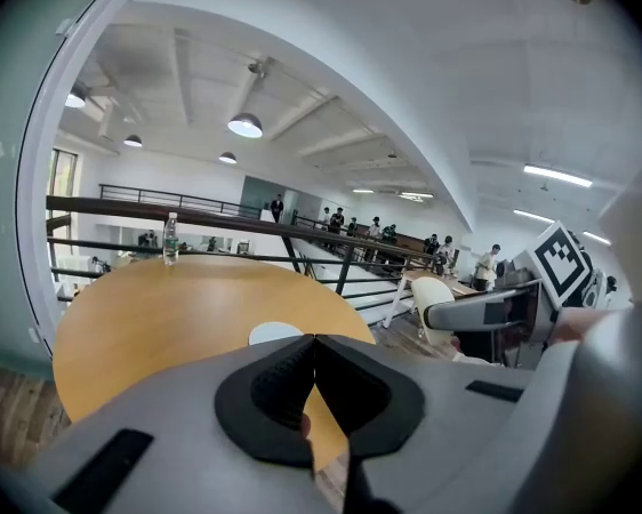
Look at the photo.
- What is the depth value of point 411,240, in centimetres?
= 559
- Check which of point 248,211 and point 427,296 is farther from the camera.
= point 248,211
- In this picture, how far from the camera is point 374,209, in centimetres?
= 634
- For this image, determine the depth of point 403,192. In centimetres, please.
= 572
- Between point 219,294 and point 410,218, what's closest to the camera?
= point 219,294
